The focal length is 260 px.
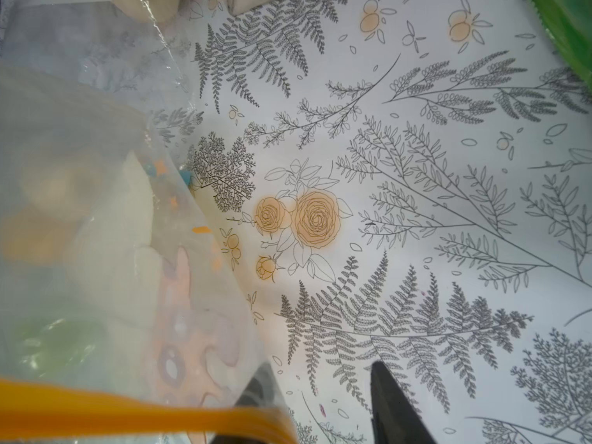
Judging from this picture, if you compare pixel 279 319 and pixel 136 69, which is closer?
pixel 279 319

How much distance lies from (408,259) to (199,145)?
0.671 ft

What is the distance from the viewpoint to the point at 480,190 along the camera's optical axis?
0.466ft

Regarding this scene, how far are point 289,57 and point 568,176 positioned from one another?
0.633ft

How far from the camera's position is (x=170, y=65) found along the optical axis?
27.4 centimetres

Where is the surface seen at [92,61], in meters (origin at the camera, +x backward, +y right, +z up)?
(-0.342, -0.244, 0.180)

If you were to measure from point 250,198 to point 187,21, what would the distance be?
0.18 m

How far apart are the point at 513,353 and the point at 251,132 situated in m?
0.23

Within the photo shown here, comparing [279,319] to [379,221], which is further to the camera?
[279,319]

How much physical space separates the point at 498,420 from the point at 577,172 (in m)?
0.13

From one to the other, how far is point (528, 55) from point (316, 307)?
0.19 meters

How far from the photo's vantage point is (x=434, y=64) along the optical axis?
0.16 metres

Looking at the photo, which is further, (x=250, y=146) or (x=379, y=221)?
(x=250, y=146)

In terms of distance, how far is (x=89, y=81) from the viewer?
0.34 metres

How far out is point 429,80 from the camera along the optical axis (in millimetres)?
157

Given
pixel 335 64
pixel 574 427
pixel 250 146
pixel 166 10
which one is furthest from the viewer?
pixel 166 10

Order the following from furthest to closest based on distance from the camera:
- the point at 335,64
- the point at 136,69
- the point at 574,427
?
the point at 136,69 → the point at 335,64 → the point at 574,427

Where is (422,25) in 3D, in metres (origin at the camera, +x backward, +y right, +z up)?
(-0.160, 0.080, 0.115)

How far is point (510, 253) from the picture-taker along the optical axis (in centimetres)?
13.4

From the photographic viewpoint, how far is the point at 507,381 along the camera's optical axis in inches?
5.23

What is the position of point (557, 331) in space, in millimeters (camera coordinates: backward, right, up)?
(-123, 136, -53)

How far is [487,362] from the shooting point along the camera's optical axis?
0.14 metres

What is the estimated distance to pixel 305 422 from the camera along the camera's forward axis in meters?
0.19
